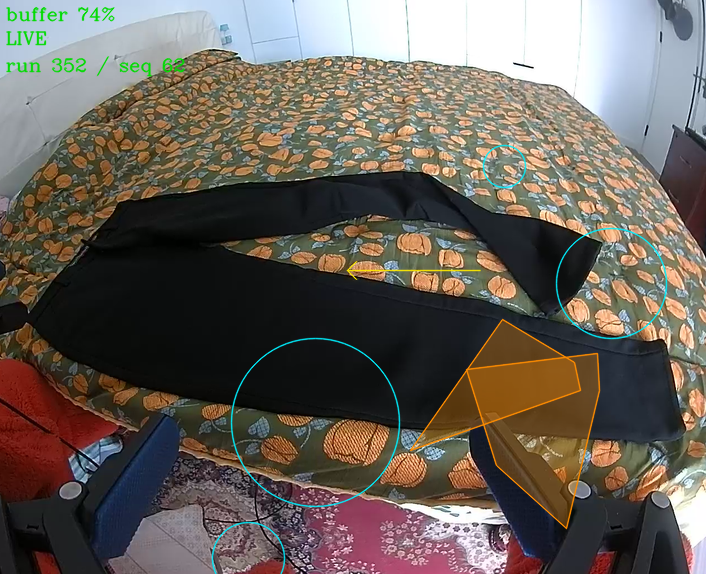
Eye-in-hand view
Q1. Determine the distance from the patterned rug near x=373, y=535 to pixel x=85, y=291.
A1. Around 70.6 cm

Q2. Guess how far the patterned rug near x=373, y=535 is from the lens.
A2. Around 56.2 cm

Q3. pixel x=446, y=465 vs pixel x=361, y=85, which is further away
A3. Pixel x=361, y=85

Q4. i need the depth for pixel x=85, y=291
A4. Around 42.1 cm

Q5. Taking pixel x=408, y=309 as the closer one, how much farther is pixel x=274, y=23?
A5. Around 161.1 cm

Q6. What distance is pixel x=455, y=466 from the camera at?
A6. Around 23.4 cm

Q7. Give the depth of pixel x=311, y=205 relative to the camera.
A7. Around 48.7 cm

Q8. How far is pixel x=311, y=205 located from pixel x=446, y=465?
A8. Around 38.4 cm

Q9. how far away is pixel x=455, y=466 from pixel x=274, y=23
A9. Around 283.3 cm

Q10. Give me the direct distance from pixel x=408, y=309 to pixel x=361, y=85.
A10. Around 114.4 cm

